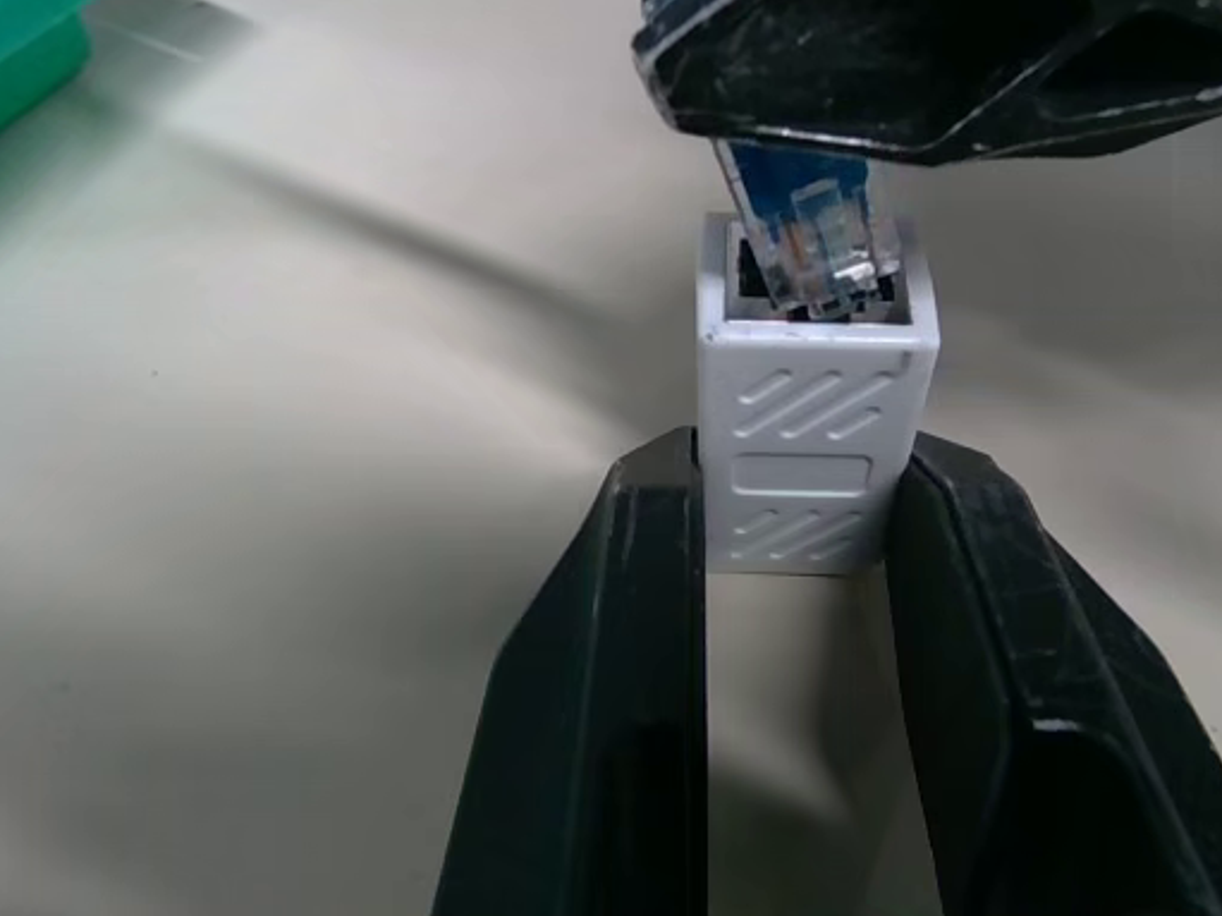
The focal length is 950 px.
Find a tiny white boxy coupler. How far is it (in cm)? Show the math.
Pixel: (809, 419)
Edges: (699, 394), (926, 394)
Apparent size = 926 - 699 = 227 px
Physical size: about 1.9 cm
Distance = focal length * physical size / apparent size = 950 * 1.9 / 227 = 8.0 cm
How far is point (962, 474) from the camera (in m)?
0.083
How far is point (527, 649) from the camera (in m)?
0.067
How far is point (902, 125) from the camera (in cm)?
6.5
